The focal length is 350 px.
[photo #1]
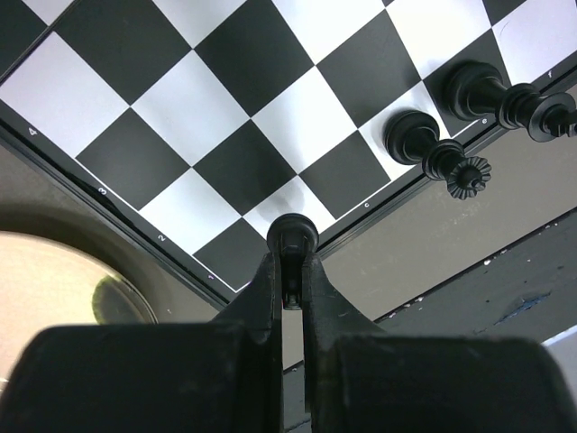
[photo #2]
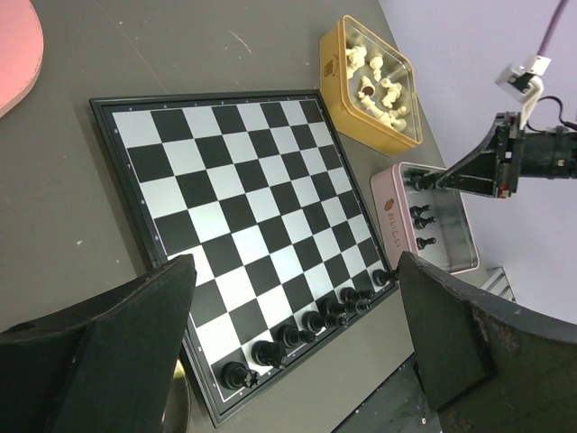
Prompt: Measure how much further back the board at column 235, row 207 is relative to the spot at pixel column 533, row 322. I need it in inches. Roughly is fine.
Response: 12 in

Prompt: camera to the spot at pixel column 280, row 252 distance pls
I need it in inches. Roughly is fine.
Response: 16 in

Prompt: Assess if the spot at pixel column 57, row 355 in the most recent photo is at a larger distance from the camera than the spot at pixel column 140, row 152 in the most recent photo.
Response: no

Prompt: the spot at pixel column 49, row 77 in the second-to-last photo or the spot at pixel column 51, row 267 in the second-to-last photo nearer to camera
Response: the spot at pixel column 49, row 77 in the second-to-last photo

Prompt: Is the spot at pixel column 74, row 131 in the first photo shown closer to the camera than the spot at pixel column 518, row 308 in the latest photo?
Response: no

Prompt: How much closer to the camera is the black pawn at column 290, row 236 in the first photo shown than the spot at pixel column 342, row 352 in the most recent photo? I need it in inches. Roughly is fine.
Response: 11 in

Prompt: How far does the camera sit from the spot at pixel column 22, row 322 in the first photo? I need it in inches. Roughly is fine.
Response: 8 in

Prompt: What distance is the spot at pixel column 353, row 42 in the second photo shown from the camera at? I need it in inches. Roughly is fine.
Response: 24 in

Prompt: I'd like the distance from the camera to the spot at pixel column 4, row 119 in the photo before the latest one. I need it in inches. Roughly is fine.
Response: 6 in

